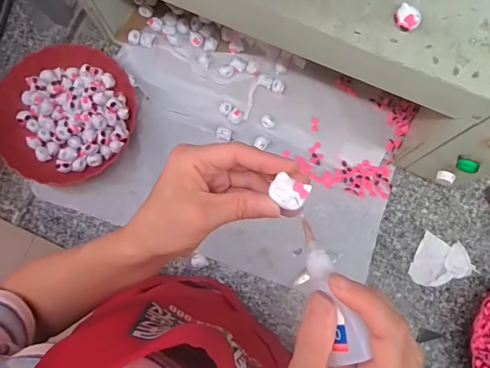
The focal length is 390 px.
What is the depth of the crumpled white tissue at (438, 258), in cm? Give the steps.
Edges: (416, 251), (478, 272)
Physical span ≈ 10.9 cm
Apparent span = sqrt((478 - 416)^2 + (272 - 251)^2) = 65 px
Distance = focal length * physical span / apparent span = 390 * 10.9 / 65 = 65.4 cm
